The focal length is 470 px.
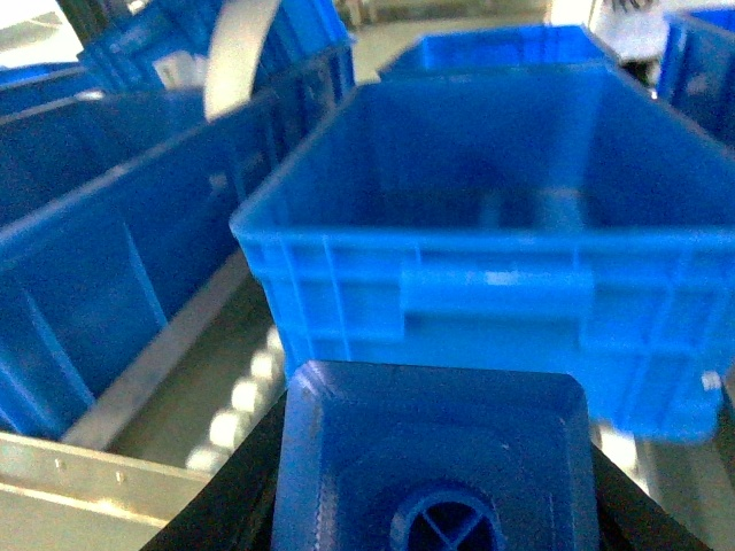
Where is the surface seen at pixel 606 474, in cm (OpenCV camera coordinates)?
(3.4, 2.8, 6.7)

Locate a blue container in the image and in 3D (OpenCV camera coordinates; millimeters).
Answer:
(494,287), at (64, 1, 252)

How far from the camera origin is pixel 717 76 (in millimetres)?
661

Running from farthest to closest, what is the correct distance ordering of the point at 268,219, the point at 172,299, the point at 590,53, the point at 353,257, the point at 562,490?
the point at 590,53 → the point at 172,299 → the point at 268,219 → the point at 353,257 → the point at 562,490

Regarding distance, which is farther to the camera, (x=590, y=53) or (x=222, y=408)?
(x=590, y=53)

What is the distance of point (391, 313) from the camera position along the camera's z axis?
294 millimetres

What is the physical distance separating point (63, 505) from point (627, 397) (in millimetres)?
437

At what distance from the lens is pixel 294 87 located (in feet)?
2.334

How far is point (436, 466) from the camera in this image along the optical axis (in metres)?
0.061

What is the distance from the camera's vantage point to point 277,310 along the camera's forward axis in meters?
0.318

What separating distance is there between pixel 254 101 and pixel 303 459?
0.601m

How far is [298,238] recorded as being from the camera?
0.272 meters

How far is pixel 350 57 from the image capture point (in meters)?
0.965

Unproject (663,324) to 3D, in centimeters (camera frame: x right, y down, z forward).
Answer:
(16.5, 2.2, 26.4)

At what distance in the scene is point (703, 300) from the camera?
0.250 m

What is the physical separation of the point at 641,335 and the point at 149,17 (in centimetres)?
75.8

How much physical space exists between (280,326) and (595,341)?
0.673 feet

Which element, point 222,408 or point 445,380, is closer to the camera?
point 445,380
